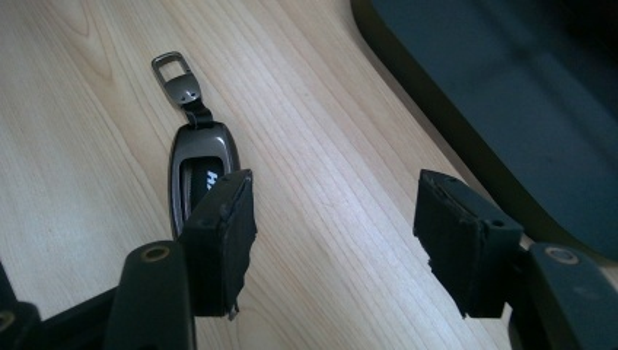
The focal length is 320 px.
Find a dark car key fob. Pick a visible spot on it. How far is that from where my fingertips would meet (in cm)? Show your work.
Where the fingertips would meet: at (333, 193), depth ≈ 11.2 cm
Dark car key fob: at (204, 153), depth ≈ 18.2 cm
Forward = object depth - fingertip depth = 18.2 - 11.2 = 7.0 cm
Right of the fingertips ≈ -6.9 cm
Down from the fingertips ≈ -1.9 cm
Distance = √(forward² + right² + down²) = √(7.0² + (-6.9)² + (-1.9)²) = 10.0 cm
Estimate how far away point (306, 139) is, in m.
0.208
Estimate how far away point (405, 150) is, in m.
0.210
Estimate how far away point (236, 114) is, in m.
0.210
